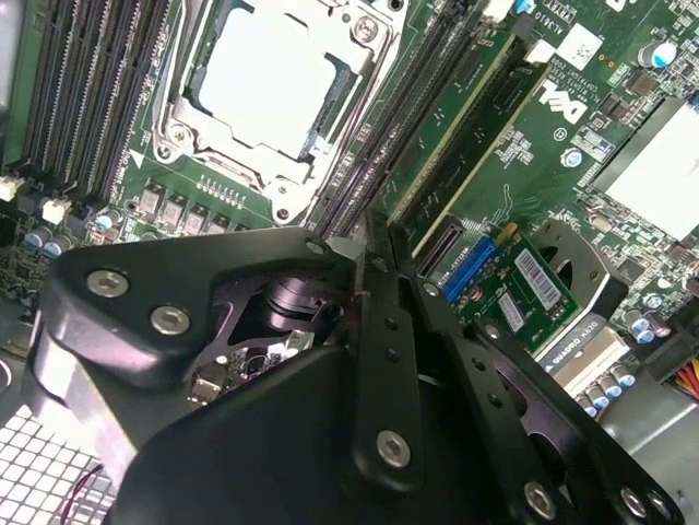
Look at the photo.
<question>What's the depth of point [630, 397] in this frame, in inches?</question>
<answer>About 9.1 inches.</answer>
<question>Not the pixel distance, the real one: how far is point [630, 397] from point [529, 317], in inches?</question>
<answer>About 5.4 inches.</answer>
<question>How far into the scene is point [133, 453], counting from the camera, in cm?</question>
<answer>About 6.1 centimetres.</answer>
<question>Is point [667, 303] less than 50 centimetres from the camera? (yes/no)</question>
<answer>Yes.</answer>
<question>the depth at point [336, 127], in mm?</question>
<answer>About 172 millimetres.</answer>
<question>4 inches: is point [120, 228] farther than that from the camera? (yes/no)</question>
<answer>Yes.</answer>
